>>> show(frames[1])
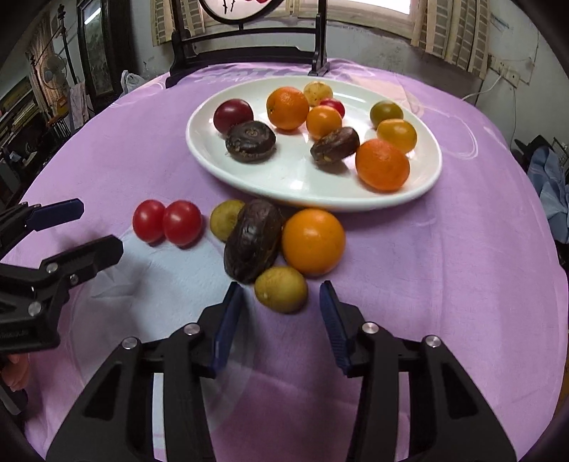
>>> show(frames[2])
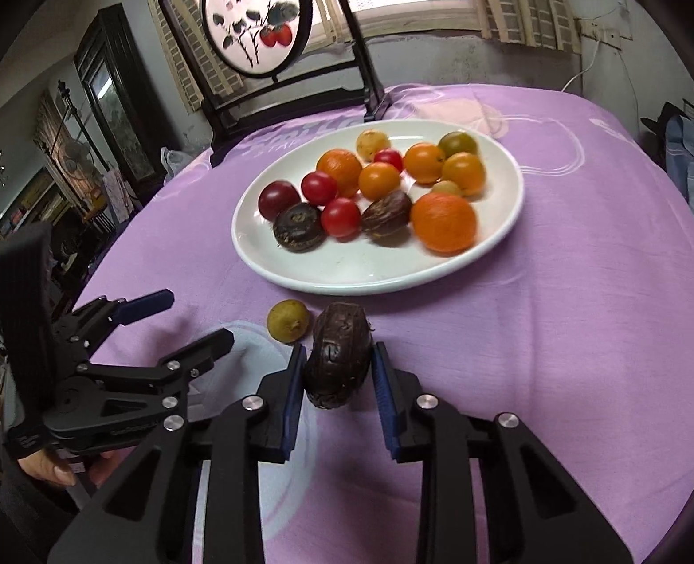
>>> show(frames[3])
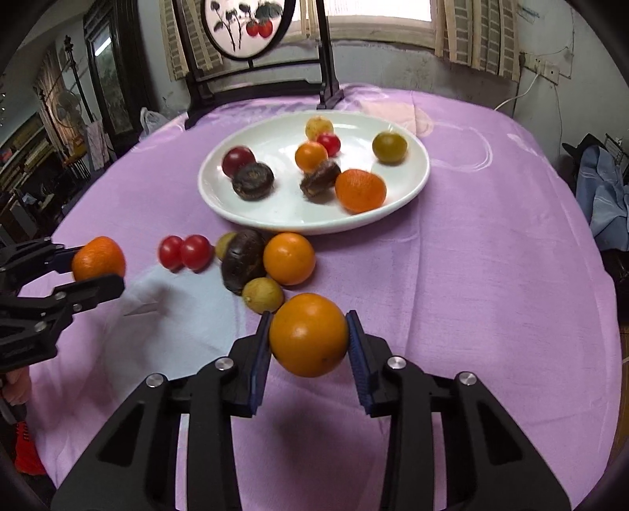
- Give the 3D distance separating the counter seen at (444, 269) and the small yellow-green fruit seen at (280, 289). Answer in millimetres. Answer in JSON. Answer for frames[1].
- {"estimate_mm": 117}
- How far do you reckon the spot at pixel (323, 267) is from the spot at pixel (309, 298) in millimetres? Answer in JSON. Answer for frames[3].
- {"estimate_mm": 78}
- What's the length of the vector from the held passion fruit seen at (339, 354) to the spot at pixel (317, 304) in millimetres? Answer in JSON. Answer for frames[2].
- {"estimate_mm": 87}
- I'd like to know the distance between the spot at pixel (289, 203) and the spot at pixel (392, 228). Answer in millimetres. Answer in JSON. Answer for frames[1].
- {"estimate_mm": 81}
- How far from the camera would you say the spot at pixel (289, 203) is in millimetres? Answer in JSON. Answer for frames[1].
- {"estimate_mm": 124}
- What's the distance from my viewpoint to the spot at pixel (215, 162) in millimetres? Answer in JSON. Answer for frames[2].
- {"estimate_mm": 485}
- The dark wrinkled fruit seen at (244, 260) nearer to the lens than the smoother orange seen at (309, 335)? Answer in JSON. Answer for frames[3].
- {"estimate": false}
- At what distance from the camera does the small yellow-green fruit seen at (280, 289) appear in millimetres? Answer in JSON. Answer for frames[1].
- {"estimate_mm": 104}
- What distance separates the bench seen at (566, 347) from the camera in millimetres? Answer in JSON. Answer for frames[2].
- {"estimate_mm": 111}
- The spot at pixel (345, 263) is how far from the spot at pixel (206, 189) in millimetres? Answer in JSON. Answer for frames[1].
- {"estimate_mm": 121}
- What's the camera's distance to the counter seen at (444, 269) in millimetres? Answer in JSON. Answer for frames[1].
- {"estimate_mm": 122}
